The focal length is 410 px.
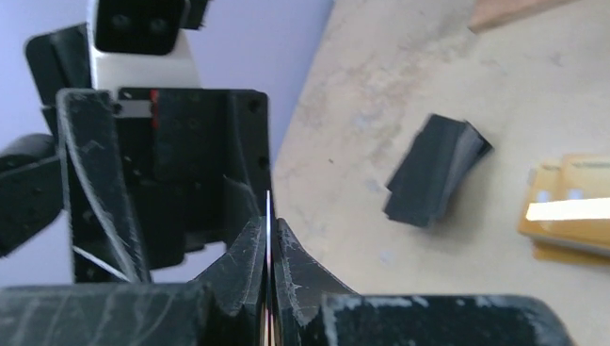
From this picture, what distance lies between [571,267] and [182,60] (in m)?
0.278

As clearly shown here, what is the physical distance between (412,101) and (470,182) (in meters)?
0.148

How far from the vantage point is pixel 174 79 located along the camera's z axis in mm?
218

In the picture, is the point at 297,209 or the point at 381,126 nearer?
the point at 381,126

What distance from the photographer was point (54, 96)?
0.252 m

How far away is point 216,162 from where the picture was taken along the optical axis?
0.225 metres

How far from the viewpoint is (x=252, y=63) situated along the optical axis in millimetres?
776

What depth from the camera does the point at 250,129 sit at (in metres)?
0.218

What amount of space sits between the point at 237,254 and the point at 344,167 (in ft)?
1.493

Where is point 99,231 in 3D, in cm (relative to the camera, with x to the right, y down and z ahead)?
(-9.9, 2.8, 19.1)

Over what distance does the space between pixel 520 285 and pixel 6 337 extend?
33.0 centimetres

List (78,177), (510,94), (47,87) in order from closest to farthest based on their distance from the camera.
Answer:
(78,177), (47,87), (510,94)

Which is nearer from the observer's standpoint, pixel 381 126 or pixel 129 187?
pixel 129 187

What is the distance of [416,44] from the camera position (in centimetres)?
53.4

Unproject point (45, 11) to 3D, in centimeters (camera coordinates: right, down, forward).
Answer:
(-40.3, -25.0, 59.4)

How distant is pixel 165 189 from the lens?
21.3 cm

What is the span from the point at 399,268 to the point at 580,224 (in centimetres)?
17.1

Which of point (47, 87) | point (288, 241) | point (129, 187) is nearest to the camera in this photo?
point (288, 241)

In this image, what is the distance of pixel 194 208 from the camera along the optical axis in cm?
22.6

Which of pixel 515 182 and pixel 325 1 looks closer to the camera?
pixel 515 182

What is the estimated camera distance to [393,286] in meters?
0.397

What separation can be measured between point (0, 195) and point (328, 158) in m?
0.418

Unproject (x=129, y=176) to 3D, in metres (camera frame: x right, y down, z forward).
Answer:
(-0.091, 0.002, 0.205)
